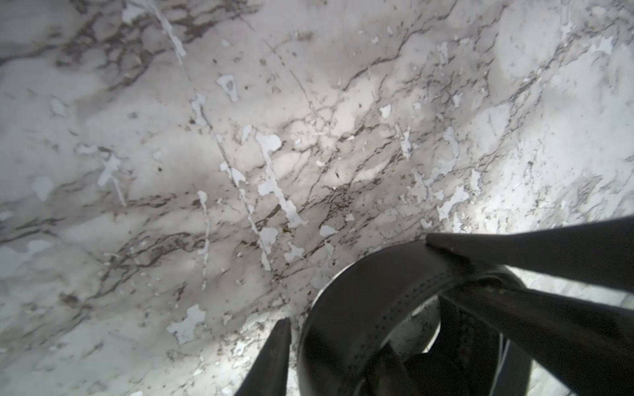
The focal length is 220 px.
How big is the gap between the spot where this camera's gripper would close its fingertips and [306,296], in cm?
2.2

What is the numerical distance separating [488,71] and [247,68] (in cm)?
14.7

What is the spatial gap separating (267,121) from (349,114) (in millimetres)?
41

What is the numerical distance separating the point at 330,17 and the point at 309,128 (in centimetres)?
4.8

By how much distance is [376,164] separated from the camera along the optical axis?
0.395ft

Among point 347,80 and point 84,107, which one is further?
point 347,80

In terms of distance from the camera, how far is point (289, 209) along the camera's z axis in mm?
107

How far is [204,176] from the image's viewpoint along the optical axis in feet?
0.302

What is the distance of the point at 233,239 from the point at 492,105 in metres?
0.175

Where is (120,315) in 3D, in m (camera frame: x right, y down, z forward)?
(-0.080, 0.042, 0.088)

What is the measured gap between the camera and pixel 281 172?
0.103 metres

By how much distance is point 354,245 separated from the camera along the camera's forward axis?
0.401 ft

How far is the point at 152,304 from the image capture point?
0.092 meters

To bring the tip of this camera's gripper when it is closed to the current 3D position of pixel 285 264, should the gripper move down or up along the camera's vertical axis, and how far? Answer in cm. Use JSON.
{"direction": "up", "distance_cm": 2.1}

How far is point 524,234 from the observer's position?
0.208 ft

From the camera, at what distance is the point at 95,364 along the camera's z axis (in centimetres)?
8.7

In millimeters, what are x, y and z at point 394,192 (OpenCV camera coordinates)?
(43, -5, 127)

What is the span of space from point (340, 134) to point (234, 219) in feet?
0.207

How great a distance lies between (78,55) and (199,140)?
1.66 inches

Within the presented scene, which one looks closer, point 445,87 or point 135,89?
point 135,89

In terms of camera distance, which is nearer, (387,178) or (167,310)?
(167,310)

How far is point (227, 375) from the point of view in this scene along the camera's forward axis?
0.107 meters

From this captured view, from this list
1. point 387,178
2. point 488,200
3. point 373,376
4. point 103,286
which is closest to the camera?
point 373,376

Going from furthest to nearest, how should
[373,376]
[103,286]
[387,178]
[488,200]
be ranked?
[488,200] > [387,178] > [103,286] > [373,376]

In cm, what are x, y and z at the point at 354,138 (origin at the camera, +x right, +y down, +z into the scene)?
(1.8, -3.1, 11.4)

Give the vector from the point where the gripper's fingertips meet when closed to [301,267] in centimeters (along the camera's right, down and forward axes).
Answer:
(-0.9, -1.9, 1.8)

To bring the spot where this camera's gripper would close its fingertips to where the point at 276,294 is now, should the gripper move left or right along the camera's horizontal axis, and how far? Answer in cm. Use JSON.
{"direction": "left", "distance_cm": 2.1}
